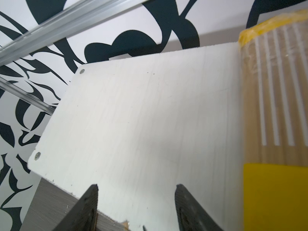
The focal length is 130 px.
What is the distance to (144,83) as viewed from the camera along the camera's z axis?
6.96 inches

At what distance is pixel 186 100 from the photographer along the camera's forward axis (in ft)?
0.48

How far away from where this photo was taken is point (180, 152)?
0.12 metres

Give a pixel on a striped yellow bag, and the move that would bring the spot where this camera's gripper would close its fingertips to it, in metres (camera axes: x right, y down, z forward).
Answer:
(281, 99), offset (0.096, -0.061, 0.004)

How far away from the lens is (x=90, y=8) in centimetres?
21.7

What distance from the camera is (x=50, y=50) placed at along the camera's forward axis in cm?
33.9

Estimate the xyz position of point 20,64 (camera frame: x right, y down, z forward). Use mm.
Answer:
(-469, -167, 402)

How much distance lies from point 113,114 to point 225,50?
6.02 inches

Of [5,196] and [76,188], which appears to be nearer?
[76,188]

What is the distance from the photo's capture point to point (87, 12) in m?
0.22

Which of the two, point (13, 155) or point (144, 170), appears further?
point (13, 155)

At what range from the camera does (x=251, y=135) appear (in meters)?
0.10

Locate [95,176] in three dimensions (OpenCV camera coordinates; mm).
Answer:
(-66, 65, 138)

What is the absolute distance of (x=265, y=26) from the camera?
12.8cm

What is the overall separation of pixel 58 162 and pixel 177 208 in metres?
0.16

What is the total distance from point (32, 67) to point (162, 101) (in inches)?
20.56

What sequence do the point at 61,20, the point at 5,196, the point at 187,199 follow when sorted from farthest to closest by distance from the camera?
the point at 5,196, the point at 61,20, the point at 187,199

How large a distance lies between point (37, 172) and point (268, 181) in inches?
9.87
